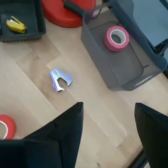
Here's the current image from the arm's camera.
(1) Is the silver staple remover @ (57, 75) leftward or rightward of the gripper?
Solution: Left for the silver staple remover @ (57, 75).
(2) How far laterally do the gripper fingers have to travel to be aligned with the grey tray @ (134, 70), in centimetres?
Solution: Something like 9.4 cm right.
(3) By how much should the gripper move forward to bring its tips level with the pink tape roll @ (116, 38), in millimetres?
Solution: Something like 329 mm.
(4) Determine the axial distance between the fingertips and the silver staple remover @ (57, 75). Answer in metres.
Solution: Close to 0.236 m.
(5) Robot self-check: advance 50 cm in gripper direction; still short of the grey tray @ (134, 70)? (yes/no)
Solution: no
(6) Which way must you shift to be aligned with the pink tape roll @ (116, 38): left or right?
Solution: Right, no doubt.
